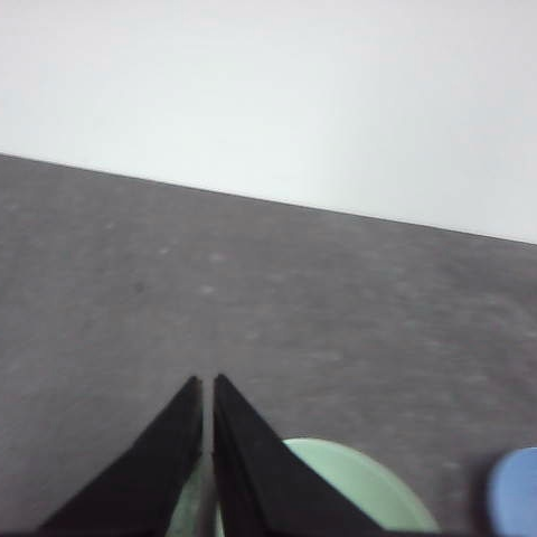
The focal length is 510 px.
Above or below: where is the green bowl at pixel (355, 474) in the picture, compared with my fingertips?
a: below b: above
a
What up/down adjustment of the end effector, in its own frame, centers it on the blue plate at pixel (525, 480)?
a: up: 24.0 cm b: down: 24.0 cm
b
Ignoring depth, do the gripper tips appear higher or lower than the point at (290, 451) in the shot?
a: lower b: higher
b
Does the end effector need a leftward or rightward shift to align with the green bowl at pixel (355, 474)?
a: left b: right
b
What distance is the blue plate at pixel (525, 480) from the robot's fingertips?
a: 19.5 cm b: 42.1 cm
b
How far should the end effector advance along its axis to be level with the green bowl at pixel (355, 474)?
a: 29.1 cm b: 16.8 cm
b
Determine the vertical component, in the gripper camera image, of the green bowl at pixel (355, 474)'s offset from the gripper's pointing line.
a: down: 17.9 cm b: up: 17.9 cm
a
